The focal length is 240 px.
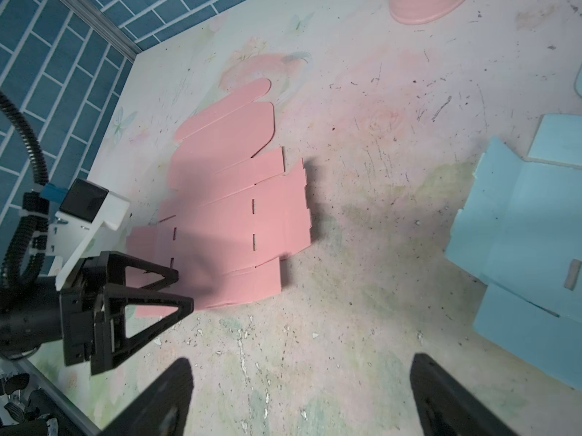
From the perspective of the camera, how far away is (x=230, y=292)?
290 mm

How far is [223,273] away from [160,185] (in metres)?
0.231

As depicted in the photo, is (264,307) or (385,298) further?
(264,307)

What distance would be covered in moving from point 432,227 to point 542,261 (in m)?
0.073

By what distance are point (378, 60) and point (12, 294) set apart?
1.371ft

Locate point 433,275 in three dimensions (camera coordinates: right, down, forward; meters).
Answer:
(0.119, 0.045, 0.200)

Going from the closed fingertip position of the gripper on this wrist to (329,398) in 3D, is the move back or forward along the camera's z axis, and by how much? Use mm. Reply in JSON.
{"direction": "forward", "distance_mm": 115}

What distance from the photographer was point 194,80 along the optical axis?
0.500 metres

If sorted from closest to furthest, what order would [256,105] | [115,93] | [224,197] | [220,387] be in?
[220,387], [224,197], [256,105], [115,93]

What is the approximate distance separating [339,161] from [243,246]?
0.490 ft

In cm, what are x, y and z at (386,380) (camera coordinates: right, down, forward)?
(7.7, 12.3, 19.2)

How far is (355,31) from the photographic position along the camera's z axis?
1.093 ft

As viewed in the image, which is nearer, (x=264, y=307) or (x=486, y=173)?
(x=486, y=173)

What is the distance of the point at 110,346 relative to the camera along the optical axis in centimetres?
20.4

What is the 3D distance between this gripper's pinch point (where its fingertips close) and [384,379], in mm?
143

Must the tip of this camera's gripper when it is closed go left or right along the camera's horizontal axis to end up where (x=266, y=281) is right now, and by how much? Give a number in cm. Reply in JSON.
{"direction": "left", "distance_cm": 2.8}

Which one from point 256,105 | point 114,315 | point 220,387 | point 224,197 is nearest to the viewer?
point 114,315

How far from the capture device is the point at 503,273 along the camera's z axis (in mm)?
178

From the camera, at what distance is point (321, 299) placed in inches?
9.39

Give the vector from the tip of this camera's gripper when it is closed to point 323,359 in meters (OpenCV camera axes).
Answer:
(0.028, 0.067, 0.128)

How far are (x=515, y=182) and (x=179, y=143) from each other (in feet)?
1.550

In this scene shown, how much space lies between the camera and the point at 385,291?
0.214 metres

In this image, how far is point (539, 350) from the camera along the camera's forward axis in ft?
0.492

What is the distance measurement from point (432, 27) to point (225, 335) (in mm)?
398

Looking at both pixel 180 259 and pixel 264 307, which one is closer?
pixel 264 307

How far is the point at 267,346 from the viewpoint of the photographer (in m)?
0.249

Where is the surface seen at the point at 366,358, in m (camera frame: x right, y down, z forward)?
(0.065, 0.112, 0.204)
